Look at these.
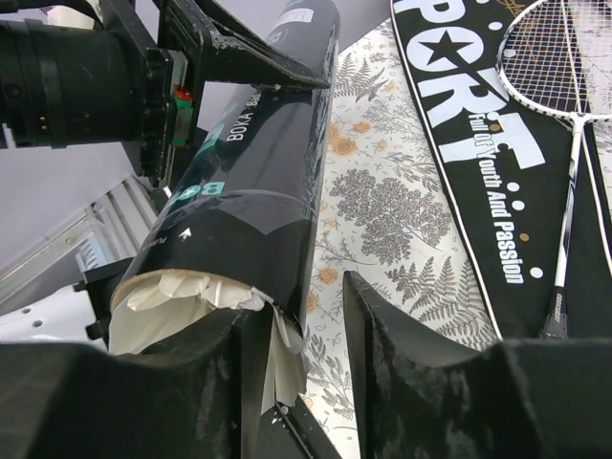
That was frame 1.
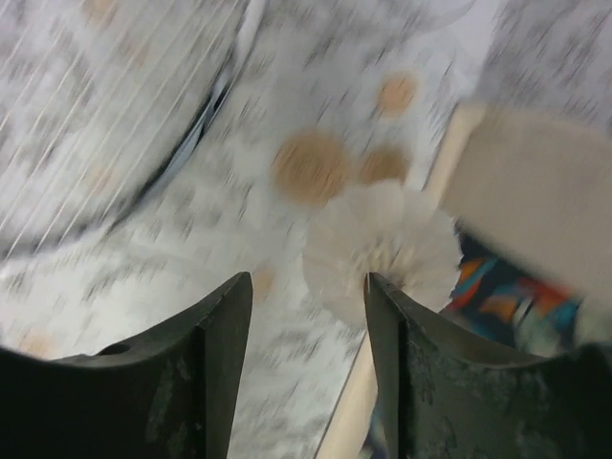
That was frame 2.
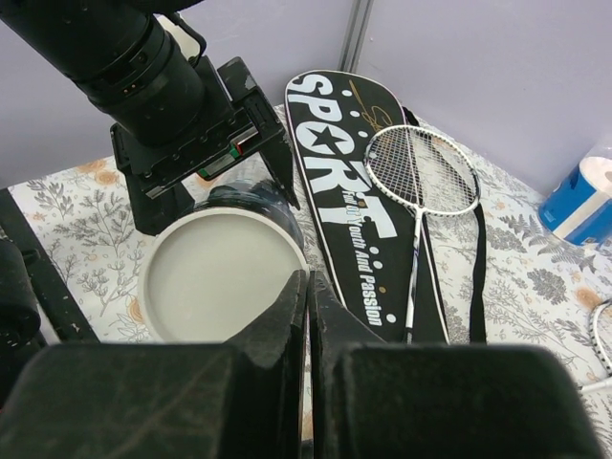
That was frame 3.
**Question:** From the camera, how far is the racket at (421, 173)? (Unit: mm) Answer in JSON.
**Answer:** {"result_mm": 652}

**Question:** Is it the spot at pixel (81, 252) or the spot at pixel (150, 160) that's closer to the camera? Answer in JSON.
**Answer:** {"result": "spot at pixel (150, 160)"}

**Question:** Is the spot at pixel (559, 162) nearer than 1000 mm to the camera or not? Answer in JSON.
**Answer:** {"result": true}

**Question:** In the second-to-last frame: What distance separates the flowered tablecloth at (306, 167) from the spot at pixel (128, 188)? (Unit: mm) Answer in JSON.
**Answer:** {"result_mm": 82}

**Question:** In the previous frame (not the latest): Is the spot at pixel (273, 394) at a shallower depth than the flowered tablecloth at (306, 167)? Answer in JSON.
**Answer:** {"result": false}

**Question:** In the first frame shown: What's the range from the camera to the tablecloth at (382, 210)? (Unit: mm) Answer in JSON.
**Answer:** {"result_mm": 445}

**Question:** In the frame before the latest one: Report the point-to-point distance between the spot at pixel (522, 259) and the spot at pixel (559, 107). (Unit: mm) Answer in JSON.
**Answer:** {"result_mm": 116}

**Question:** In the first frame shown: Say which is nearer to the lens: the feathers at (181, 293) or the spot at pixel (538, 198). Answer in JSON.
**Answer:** {"result": "feathers at (181, 293)"}

